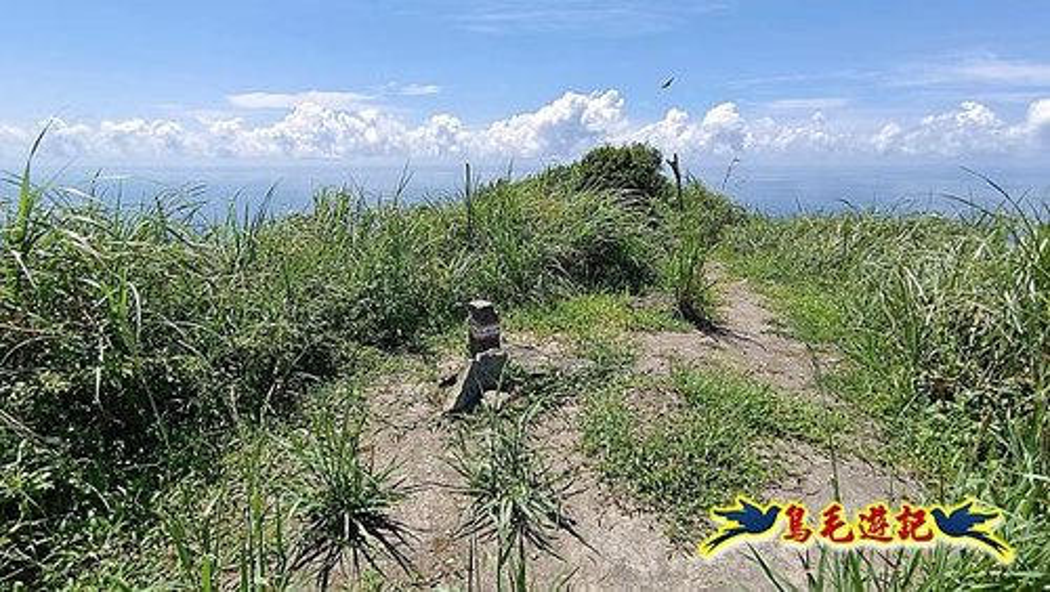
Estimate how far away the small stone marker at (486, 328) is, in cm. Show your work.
Edge pixels: (473, 300), (474, 357)
True size parallel to the image plane: about 27.4 cm
Size in pixels = sqrt((474 - 473)^2 + (357 - 300)^2) = 57 px
Focal length: about 760 px
Depth = focal length * true size / size in pixels = 760 * 27.4 / 57 = 365.3 cm
